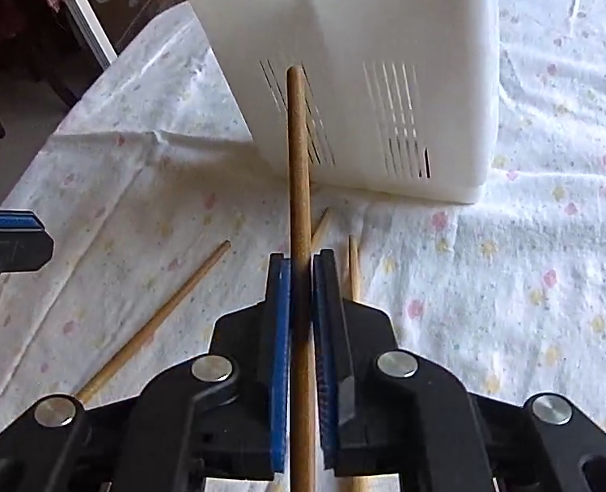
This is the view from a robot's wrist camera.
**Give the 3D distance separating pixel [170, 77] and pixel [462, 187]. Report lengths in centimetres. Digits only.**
29.0

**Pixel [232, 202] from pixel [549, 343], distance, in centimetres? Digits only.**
20.1

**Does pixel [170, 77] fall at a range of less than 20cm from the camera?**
No.

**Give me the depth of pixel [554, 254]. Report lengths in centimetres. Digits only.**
23.1

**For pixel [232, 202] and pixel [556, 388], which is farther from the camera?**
pixel [232, 202]

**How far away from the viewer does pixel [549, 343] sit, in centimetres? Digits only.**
20.7

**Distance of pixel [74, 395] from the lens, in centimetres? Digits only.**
25.5

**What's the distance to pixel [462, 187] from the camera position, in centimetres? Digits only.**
24.8

